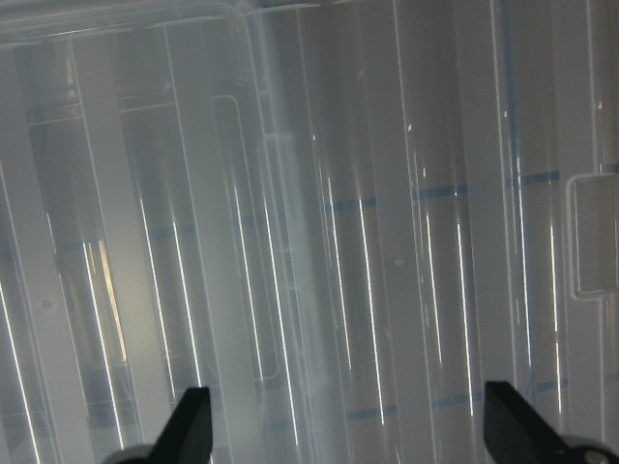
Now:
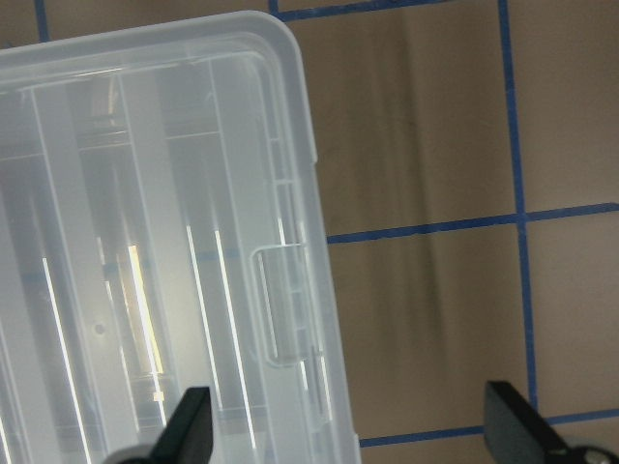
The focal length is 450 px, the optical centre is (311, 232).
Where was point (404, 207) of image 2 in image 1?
hidden
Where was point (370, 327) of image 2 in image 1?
hidden
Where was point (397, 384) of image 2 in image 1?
hidden
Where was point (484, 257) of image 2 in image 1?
hidden
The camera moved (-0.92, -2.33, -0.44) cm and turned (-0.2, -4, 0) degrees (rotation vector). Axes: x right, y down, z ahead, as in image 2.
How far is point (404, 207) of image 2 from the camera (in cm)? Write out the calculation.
Match in image 1: hidden, so can't triangulate
Depth ≈ 48.7 cm
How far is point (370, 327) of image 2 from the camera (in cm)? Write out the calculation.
Match in image 1: hidden, so can't triangulate
Depth ≈ 50.3 cm
